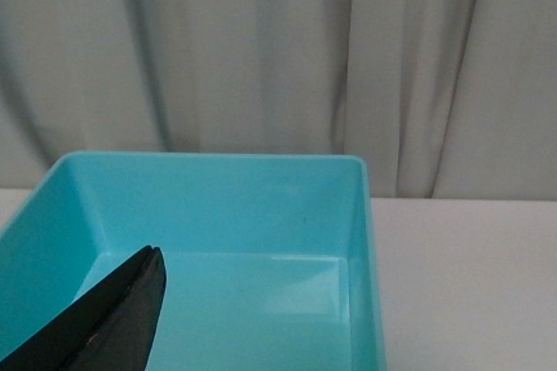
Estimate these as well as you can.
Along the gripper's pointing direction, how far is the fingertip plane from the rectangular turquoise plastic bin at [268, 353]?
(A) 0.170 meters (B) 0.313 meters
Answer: A
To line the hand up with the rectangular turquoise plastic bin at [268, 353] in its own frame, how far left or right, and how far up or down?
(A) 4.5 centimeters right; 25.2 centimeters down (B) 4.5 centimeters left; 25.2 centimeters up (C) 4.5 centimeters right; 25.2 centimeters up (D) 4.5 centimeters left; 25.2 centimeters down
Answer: D
